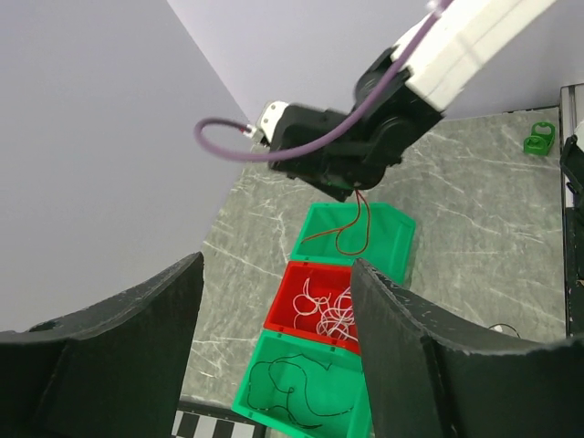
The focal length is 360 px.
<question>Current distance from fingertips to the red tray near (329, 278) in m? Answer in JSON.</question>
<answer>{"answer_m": 0.449}</answer>
